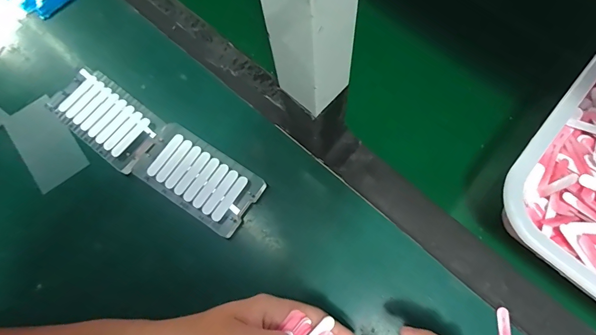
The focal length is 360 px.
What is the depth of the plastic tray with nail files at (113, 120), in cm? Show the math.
Edges: (68, 85), (146, 151)
Physical size ≈ 10.9 cm
Size in the image = √((146 - 68)² + (151 - 85)²) = 102 px
Depth = focal length × physical size / size in the image = 360 × 10.9 / 102 = 38.5 cm
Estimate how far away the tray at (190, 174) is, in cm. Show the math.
Edges: (152, 143), (247, 209)
Physical size ≈ 11.7 cm
Size in the image = √((247 - 152)² + (209 - 143)²) = 116 px
Depth = focal length × physical size / size in the image = 360 × 11.7 / 116 = 36.3 cm
